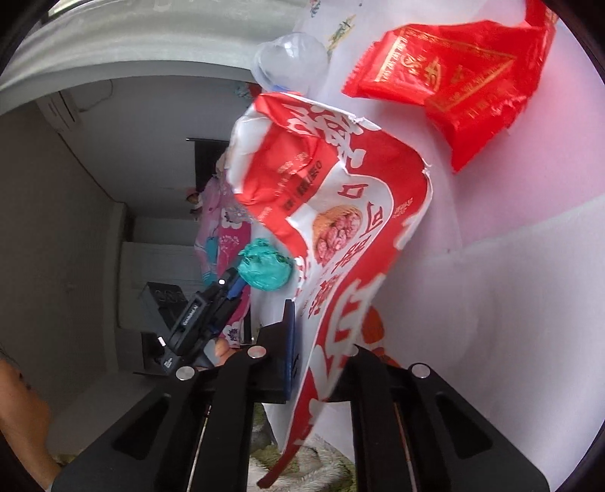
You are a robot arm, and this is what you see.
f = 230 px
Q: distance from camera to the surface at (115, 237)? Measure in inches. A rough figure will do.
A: I'd estimate 111 in.
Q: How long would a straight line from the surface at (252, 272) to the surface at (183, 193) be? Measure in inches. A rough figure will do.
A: Looks like 121 in.
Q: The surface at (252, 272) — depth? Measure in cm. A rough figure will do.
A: Its depth is about 24 cm.
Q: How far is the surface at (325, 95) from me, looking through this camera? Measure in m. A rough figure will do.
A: Around 0.20 m.
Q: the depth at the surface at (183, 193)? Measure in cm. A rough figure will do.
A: I'd estimate 279 cm.
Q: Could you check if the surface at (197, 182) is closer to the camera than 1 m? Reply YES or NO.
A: NO
